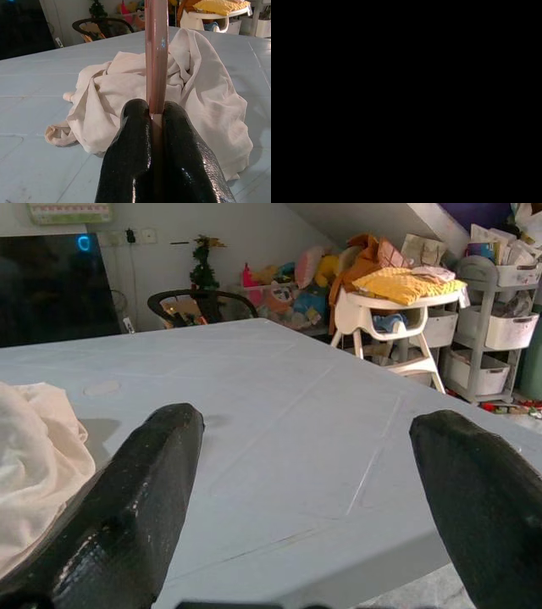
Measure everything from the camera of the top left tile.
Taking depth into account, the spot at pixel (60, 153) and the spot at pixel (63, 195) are 5.9 cm apart.
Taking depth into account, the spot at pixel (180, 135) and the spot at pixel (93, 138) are 13.4 cm apart.
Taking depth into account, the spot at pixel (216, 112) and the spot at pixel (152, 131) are 14.5 cm apart.
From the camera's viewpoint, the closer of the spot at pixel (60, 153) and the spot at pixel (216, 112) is the spot at pixel (216, 112).
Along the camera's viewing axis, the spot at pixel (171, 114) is 7.9 cm out.
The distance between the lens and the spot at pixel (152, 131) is 7.9 cm.
